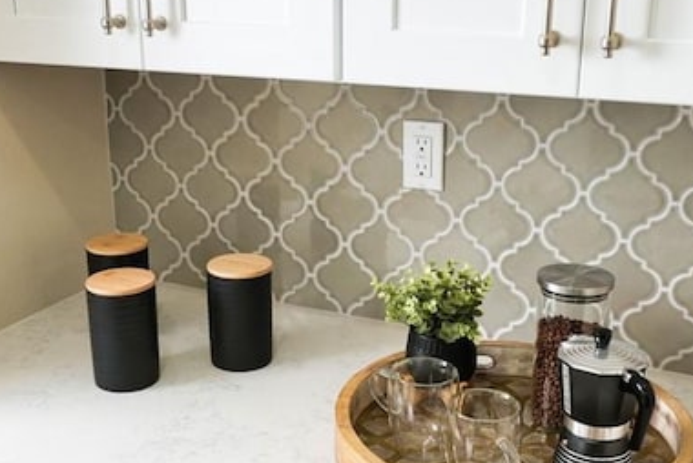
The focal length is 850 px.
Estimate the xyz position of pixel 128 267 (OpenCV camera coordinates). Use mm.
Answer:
(-409, 67, 1588)

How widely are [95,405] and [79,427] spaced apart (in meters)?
0.07

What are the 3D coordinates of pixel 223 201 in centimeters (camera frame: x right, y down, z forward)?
(-26, -6, 177)

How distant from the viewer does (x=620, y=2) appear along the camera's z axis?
1.04m

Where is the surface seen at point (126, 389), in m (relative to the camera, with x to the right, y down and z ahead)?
(-0.37, 0.26, 1.41)

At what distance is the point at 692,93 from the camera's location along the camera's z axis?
1.05 metres

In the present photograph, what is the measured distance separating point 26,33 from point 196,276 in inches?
25.0

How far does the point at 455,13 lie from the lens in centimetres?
114

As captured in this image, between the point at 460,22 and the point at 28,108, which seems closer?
the point at 460,22

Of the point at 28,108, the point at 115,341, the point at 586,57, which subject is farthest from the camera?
the point at 28,108

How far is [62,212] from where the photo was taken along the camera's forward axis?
5.76 ft

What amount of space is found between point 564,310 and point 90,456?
0.74m

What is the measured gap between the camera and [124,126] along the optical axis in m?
1.82

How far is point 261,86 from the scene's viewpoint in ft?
5.45

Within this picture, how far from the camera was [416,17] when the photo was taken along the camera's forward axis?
1.16 m

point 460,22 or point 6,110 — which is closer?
point 460,22

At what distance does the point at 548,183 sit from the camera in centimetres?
148

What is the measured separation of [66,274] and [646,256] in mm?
1166

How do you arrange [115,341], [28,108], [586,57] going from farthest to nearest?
[28,108] → [115,341] → [586,57]

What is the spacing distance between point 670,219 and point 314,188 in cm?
66

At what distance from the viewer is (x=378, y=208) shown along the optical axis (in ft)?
5.35

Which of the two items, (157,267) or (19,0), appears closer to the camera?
(19,0)

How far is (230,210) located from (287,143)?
0.66 ft
